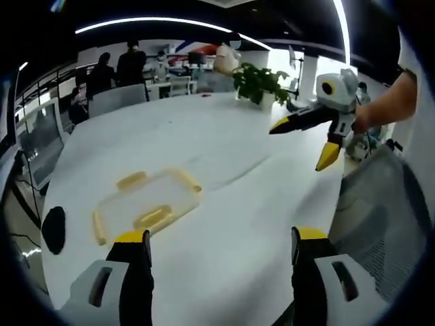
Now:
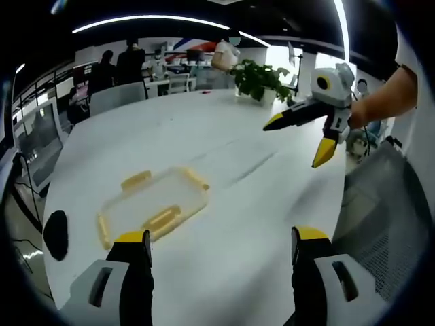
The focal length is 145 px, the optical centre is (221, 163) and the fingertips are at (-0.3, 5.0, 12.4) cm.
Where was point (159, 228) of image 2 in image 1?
[150, 226]
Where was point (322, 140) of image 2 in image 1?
[326, 145]
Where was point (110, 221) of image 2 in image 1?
[105, 218]
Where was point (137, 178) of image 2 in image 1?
[132, 178]
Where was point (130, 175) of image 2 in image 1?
[126, 175]
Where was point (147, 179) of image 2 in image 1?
[141, 179]
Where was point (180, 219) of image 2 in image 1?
[171, 218]
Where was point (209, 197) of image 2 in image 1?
[202, 198]
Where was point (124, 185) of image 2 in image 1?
[119, 185]
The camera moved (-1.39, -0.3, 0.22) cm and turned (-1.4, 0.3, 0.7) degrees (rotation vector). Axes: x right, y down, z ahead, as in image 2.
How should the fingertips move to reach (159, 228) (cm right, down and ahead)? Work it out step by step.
In image 1: (150, 226)
Lens distortion: too large to triangulate
Depth ≈ 16.4 cm
Right of the camera ≈ -8.1 cm
Down from the camera ≈ 8.5 cm
Offset = (right, down, depth) - fingertips = (-8.1, 8.5, 16.4) - (-0.3, 5.0, 12.4) = (-7.8, 3.5, 4.0) cm
Between the fingers? no
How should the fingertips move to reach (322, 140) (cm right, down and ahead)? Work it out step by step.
In image 1: (326, 145)
Lens distortion: too large to triangulate
Depth ≈ 17.8 cm
Right of the camera ≈ 15.4 cm
Down from the camera ≈ -3.5 cm
Offset = (right, down, depth) - fingertips = (15.4, -3.5, 17.8) - (-0.3, 5.0, 12.4) = (15.7, -8.5, 5.4) cm
Between the fingers? no
